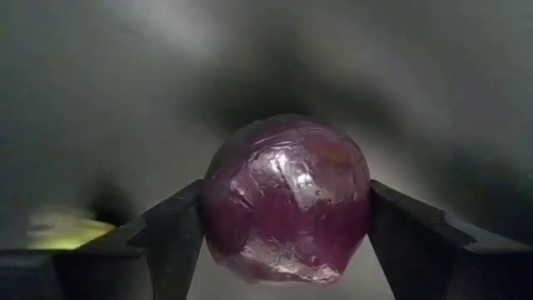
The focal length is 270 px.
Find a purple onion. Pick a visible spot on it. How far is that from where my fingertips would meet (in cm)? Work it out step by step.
Where the fingertips would meet: at (291, 194), depth ~ 10.9 cm
Purple onion: at (286, 188), depth ~ 8.1 cm
Ahead = object depth - fingertip depth = 8.1 - 10.9 = -2.8 cm
Right of the fingertips ~ -0.4 cm
Down from the fingertips ~ -0.6 cm
Distance = sqrt(ahead**2 + right**2 + down**2) = sqrt((-2.8)**2 + (-0.4)**2 + (-0.6)**2) = 2.9 cm
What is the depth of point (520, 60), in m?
0.129
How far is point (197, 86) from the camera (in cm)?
14.4
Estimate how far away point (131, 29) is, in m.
0.137
